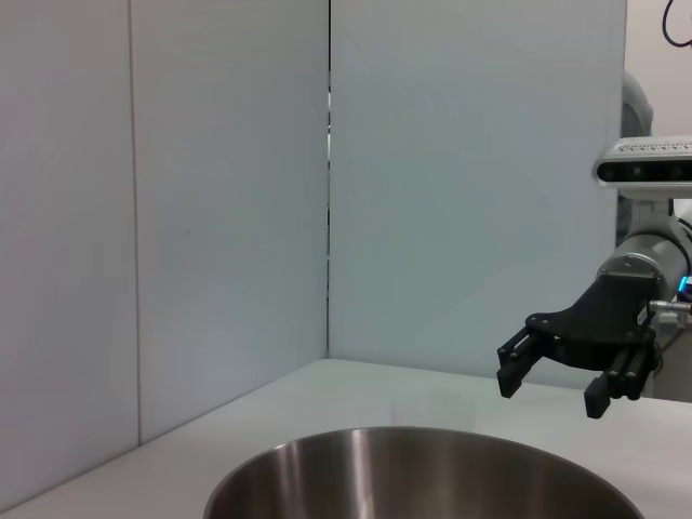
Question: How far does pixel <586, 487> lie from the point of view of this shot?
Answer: Pixel <586, 487> has a depth from the camera of 36.3 centimeters.

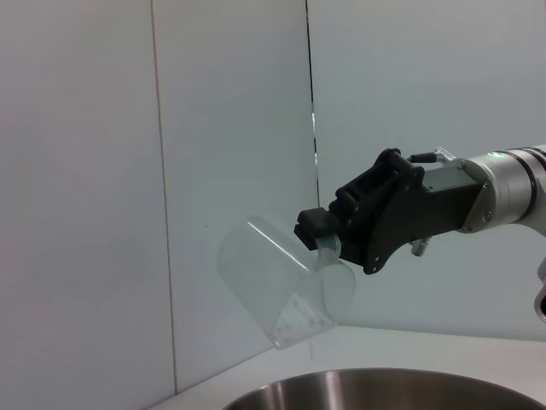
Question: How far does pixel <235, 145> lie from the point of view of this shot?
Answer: Pixel <235, 145> has a depth from the camera of 78.1 centimeters.

